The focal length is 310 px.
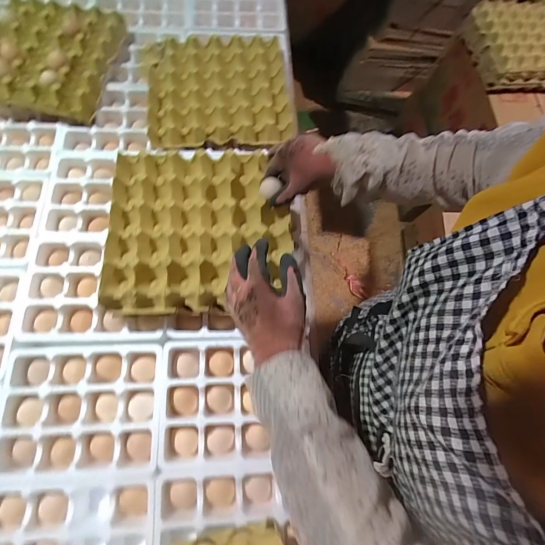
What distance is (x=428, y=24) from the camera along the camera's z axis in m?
1.593

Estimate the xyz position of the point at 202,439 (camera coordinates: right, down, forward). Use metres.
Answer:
(-0.110, 0.254, 0.475)

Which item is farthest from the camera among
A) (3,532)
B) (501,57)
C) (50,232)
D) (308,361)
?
(501,57)

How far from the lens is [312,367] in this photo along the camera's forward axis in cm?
31.6

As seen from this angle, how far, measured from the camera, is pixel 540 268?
0.721 ft

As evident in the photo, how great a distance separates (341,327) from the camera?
0.619 metres

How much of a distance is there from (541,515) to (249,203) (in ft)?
1.617

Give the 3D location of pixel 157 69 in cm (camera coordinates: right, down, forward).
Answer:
(-27.5, -48.0, 70.3)

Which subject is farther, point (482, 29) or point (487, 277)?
point (482, 29)

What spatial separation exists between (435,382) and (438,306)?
0.069 meters

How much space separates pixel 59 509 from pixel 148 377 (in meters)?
0.214

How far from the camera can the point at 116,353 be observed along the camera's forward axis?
1.635 ft

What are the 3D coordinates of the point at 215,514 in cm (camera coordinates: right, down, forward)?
(-8.5, 34.4, 44.9)

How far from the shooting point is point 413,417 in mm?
240

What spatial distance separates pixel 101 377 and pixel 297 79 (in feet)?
6.249

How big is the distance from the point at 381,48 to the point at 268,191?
6.160ft

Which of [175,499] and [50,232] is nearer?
[175,499]

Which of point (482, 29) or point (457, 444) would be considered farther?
point (482, 29)

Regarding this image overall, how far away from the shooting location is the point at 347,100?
2045 mm

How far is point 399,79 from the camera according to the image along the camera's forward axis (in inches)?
75.10

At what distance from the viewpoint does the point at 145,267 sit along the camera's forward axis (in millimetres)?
461

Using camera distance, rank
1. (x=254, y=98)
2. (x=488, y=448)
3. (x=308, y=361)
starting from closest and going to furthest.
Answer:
(x=488, y=448) < (x=308, y=361) < (x=254, y=98)

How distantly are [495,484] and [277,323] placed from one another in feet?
0.624
